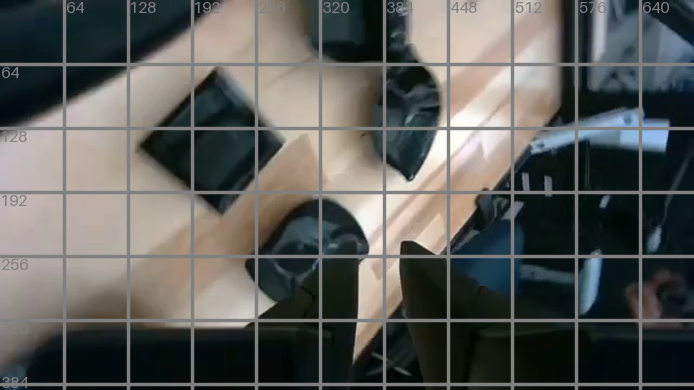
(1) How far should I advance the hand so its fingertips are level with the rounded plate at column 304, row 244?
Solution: 12.7 centimeters
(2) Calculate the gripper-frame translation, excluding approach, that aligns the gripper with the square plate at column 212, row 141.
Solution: left 9.1 centimeters, then up 1.7 centimeters
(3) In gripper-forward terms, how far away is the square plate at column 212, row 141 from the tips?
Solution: 10.7 centimeters
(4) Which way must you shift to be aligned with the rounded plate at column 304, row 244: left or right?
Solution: left
